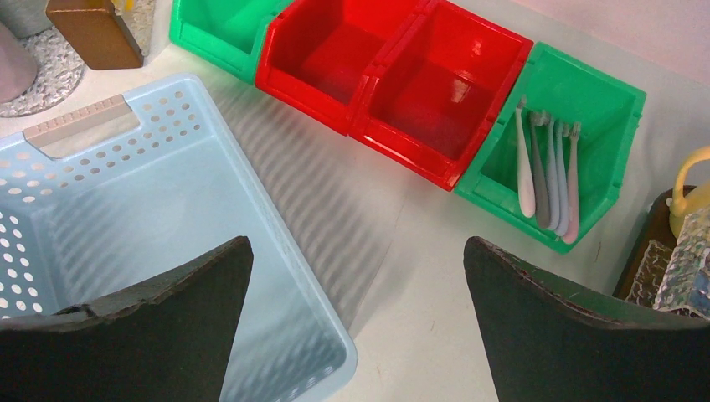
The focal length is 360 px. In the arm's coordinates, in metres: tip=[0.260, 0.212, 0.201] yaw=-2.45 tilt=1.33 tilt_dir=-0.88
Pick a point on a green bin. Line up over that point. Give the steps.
Green bin: at (568, 90)
Where the gripper would land: (353, 315)
Error right in the picture ≈ 0.231 m
Error up in the picture ≈ 0.231 m
Picture right, in the arm's axes = (cos(yaw), sin(yaw)) = (cos(-2.45), sin(-2.45)) = (-0.770, -0.638)
Picture up, in the arm's axes = (-sin(yaw), cos(yaw)) = (0.638, -0.770)
Move = error right * picture right + error up * picture up = 0.231 * (-0.770, -0.638) + 0.231 * (0.638, -0.770) = (-0.030, -0.325) m
New position = tip + move = (0.260, 0.212) + (-0.030, -0.325) = (0.230, -0.113) m
Distance to move = sqrt((-0.030)^2 + (-0.325)^2) = 0.326 m
Lined up before moving (within 0.02 m)? 0.326 >= 0.02, so no
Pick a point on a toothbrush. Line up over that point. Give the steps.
Toothbrush: at (526, 192)
Where the gripper would land: (353, 315)
Error right in the picture ≈ 0.156 m
Error up in the picture ≈ 0.102 m
Picture right, in the arm's axes = (cos(yaw), sin(yaw)) = (cos(-2.45), sin(-2.45)) = (-0.770, -0.638)
Picture up, in the arm's axes = (-sin(yaw), cos(yaw)) = (0.638, -0.770)
Move = error right * picture right + error up * picture up = 0.156 * (-0.770, -0.638) + 0.102 * (0.638, -0.770) = (-0.055, -0.178) m
New position = tip + move = (0.260, 0.212) + (-0.055, -0.178) = (0.205, 0.034) m
Distance to move = sqrt((-0.055)^2 + (-0.178)^2) = 0.186 m
Lined up before moving (within 0.02 m)? 0.186 >= 0.02, so no
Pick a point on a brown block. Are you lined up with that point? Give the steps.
Brown block: at (87, 21)
Where the gripper would land: (353, 315)
Error right in the picture ≈ -0.274 m
Error up in the picture ≈ 0.274 m
Picture right, in the arm's axes = (cos(yaw), sin(yaw)) = (cos(-2.45), sin(-2.45)) = (-0.770, -0.638)
Picture up, in the arm's axes = (-sin(yaw), cos(yaw)) = (0.638, -0.770)
Move = error right * picture right + error up * picture up = -0.274 * (-0.770, -0.638) + 0.274 * (0.638, -0.770) = (0.386, -0.036) m
New position = tip + move = (0.260, 0.212) + (0.386, -0.036) = (0.646, 0.176) m
Distance to move = sqrt(0.386^2 + (-0.036)^2) = 0.388 m
Lined up (within 0.02 m)? 0.388 >= 0.02, so no
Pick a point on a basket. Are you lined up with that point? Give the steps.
Basket: at (116, 209)
Where the gripper would land: (353, 315)
Error right in the picture ≈ -0.233 m
Error up in the picture ≈ 0.096 m
Picture right, in the arm's axes = (cos(yaw), sin(yaw)) = (cos(-2.45), sin(-2.45)) = (-0.770, -0.638)
Picture up, in the arm's axes = (-sin(yaw), cos(yaw)) = (0.638, -0.770)
Move = error right * picture right + error up * picture up = -0.233 * (-0.770, -0.638) + 0.096 * (0.638, -0.770) = (0.241, 0.075) m
New position = tip + move = (0.260, 0.212) + (0.241, 0.075) = (0.501, 0.287) m
Distance to move = sqrt(0.241^2 + 0.075^2) = 0.252 m
Lined up (within 0.02 m)? 0.252 >= 0.02, so no
